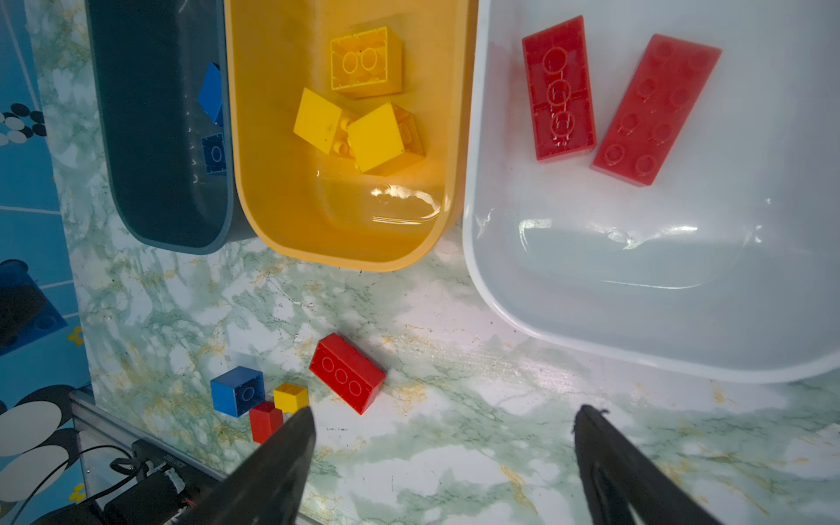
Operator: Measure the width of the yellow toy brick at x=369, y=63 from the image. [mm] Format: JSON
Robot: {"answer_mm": 52}
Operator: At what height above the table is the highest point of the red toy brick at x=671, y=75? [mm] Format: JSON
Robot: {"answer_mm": 27}
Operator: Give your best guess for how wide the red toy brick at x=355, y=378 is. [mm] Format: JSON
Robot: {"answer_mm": 39}
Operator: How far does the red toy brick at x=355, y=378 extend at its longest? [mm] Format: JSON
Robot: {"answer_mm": 68}
